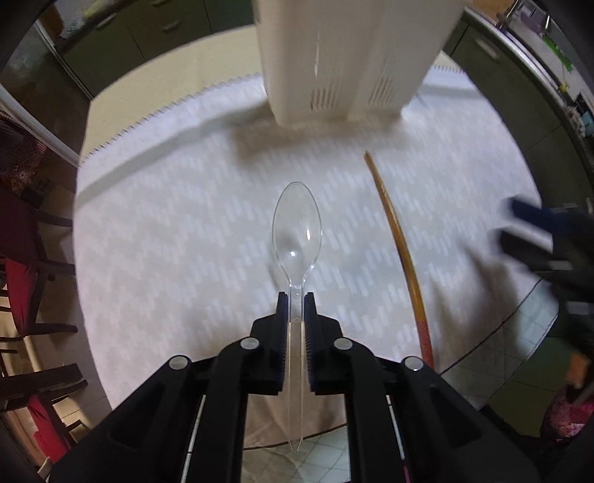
Point to a white tablecloth.
(186,223)
Is a wooden chopstick in the frame?
yes
